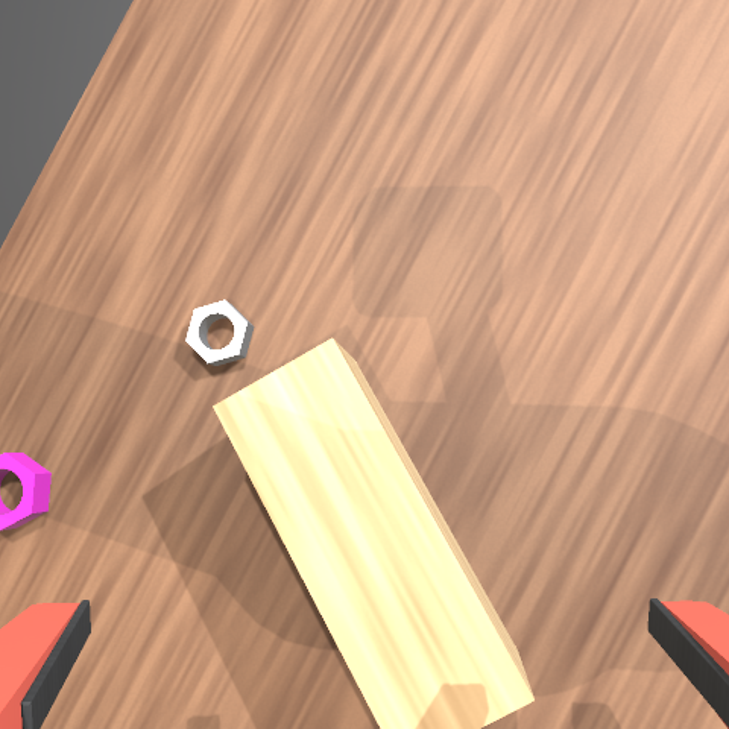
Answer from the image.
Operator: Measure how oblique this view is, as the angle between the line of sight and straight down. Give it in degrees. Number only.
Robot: 8
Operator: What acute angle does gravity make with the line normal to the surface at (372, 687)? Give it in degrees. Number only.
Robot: 0
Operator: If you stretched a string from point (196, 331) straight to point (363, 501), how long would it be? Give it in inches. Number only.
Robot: 3.0
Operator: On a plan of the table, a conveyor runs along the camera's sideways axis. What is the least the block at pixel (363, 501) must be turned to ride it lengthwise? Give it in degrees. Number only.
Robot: 61
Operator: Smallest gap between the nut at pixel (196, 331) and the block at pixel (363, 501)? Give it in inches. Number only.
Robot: 0.6
